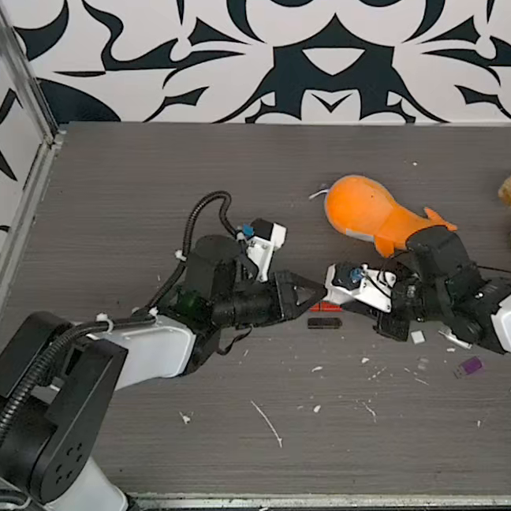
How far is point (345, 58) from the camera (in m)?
1.140
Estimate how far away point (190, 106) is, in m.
1.226
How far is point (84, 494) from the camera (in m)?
0.562
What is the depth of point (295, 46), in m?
1.122
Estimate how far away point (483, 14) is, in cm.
107.9
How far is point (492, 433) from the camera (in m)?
0.852
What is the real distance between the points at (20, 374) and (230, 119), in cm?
83.0
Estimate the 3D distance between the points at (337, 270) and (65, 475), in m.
0.399
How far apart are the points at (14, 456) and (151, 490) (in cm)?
40.8
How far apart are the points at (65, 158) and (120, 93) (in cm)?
17.3
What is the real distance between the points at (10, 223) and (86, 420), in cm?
78.1
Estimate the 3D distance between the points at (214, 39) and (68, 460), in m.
0.818
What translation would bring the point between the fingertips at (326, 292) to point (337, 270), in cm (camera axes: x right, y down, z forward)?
1.1, -4.7, -10.4
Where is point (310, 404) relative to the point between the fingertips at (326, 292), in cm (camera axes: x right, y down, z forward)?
-2.3, 16.5, 0.3
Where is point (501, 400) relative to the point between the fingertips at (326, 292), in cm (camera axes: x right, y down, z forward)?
25.7, 16.0, 0.5
